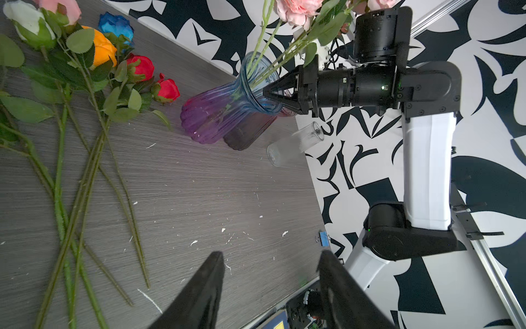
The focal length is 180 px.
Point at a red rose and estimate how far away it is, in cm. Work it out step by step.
Pixel: (165, 90)
Opposite edges: (159, 101), (172, 80)
Size in the image = √((172 - 159)² + (101 - 80)²) = 25 px
Actual size ≈ 5.6 cm
Depth = focal length × actual size / size in the image = 180 × 5.6 / 25 = 40.3 cm
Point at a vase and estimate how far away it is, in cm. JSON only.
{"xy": [212, 112], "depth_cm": 37.2}
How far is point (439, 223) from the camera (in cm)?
29.0
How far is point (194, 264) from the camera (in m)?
0.373
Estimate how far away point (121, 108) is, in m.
0.361
